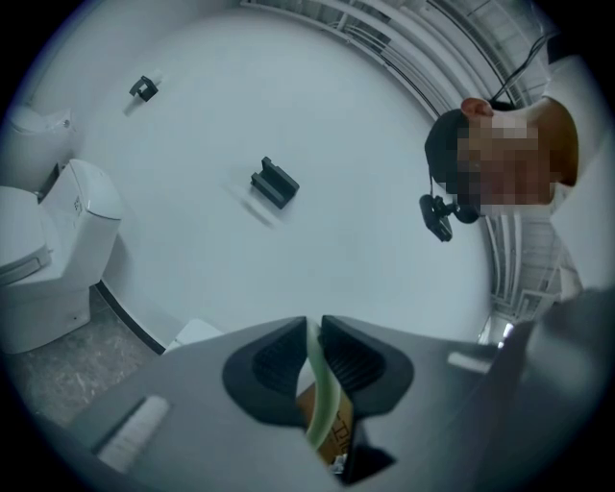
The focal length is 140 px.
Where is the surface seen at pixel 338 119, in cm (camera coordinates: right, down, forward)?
(14.4, -65.5, 59.9)

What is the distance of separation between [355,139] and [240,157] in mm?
559

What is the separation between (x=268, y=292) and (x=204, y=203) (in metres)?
0.45

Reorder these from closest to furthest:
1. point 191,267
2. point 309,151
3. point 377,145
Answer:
point 191,267
point 309,151
point 377,145

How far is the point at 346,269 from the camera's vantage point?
25.53 inches

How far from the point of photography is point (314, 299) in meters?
0.62

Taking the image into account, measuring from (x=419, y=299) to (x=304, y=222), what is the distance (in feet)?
2.94

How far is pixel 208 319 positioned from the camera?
51.3cm

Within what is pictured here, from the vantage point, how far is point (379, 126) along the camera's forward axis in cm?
65.9

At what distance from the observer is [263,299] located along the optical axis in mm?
568

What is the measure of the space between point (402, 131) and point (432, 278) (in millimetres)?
1020

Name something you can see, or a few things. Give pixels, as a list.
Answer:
- toilet brush (322, 394)

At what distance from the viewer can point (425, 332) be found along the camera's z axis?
33.77 inches

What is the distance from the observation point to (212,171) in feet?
1.60

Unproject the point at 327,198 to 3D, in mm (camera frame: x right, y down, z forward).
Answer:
(72, -209, 609)

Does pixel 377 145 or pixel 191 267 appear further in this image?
pixel 377 145

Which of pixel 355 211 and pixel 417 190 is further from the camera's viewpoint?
pixel 417 190

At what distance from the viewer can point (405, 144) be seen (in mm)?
711
